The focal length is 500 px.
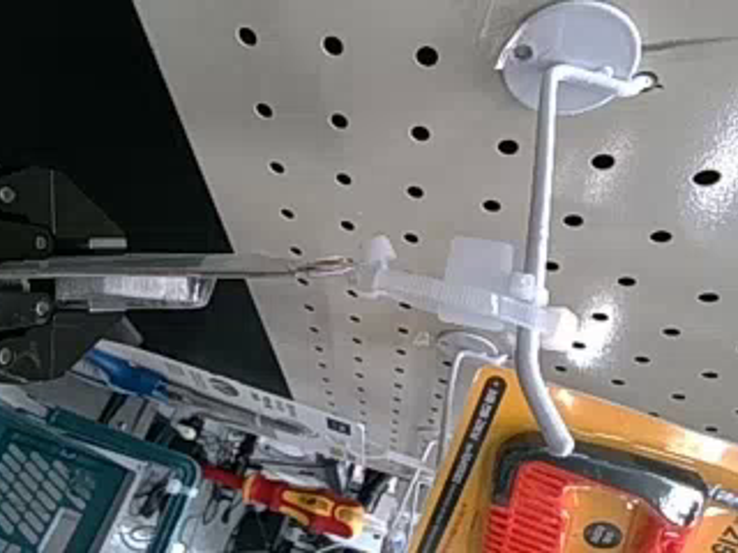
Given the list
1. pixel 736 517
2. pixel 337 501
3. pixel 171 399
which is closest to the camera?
pixel 736 517

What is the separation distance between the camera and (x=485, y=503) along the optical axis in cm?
22.3

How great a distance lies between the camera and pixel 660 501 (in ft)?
0.63

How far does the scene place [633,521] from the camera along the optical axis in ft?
0.70

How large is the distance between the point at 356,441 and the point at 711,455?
0.14 meters

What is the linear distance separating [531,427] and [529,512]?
3.7 cm

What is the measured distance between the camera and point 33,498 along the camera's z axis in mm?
457

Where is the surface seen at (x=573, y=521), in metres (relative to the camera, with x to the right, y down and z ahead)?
(0.086, 0.104, 0.218)

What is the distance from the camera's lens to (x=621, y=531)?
0.21m

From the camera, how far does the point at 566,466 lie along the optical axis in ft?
0.65

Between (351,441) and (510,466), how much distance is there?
8.2cm

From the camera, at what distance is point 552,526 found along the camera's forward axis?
8.36 inches

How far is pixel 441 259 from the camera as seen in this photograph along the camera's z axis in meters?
0.25

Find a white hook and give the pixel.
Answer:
[538,173]

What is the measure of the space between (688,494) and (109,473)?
479mm

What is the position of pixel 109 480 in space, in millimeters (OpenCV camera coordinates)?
(-255, 201, 467)

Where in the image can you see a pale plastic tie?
(437, 296)

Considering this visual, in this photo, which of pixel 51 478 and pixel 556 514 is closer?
pixel 556 514

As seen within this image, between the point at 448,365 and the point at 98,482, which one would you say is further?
the point at 98,482
